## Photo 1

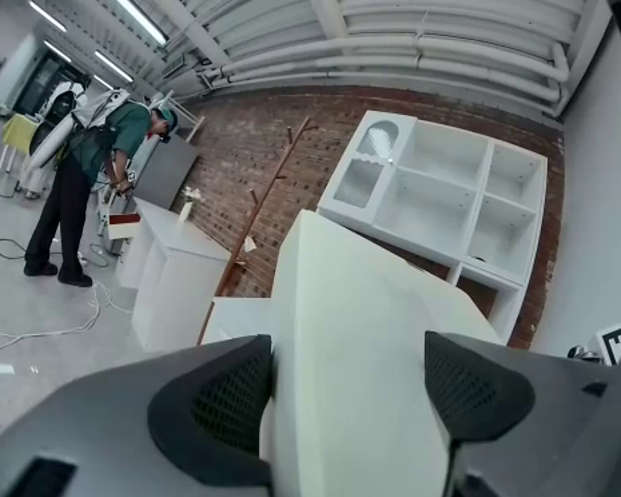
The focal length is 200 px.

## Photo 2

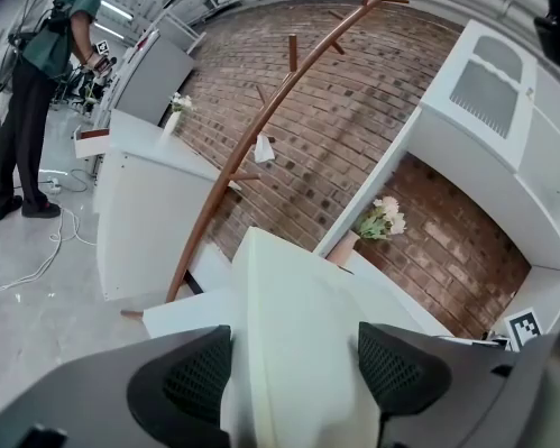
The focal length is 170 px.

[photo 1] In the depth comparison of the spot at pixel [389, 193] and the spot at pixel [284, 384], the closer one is the spot at pixel [284, 384].
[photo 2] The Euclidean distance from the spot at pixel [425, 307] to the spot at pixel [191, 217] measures 109.1 centimetres.
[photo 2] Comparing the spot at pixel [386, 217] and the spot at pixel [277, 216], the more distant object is the spot at pixel [277, 216].
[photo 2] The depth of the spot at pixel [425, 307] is 48.6 centimetres.
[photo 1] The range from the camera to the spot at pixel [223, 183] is 197.0 centimetres.
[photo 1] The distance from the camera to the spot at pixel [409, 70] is 106.2 centimetres.
